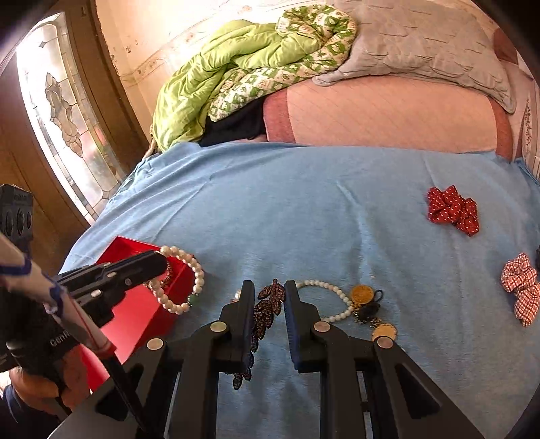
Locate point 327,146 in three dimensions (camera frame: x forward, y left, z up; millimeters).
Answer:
(476, -153, 219)

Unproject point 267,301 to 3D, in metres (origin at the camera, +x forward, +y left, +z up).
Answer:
(0.121, 0.000, -0.041)

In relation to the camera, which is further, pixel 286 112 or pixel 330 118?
pixel 286 112

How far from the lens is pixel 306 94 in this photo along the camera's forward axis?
1.491ft

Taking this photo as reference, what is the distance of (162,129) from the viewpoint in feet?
2.084

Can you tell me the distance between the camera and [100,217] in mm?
519

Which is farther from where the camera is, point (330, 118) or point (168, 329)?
point (330, 118)

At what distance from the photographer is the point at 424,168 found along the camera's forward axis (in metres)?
0.314

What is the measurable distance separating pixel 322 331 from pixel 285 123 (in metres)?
0.567

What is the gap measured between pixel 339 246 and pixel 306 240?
0.146 ft

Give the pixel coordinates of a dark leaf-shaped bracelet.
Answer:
[265,311]

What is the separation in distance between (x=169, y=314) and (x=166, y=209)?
0.287 meters

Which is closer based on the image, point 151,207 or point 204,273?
point 204,273

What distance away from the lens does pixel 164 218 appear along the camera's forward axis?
0.405 metres

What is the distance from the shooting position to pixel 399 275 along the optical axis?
0.636 feet

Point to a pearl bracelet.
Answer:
(184, 280)

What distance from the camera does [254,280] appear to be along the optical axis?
246mm

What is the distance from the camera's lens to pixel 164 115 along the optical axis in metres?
0.625

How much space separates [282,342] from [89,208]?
1.153 metres
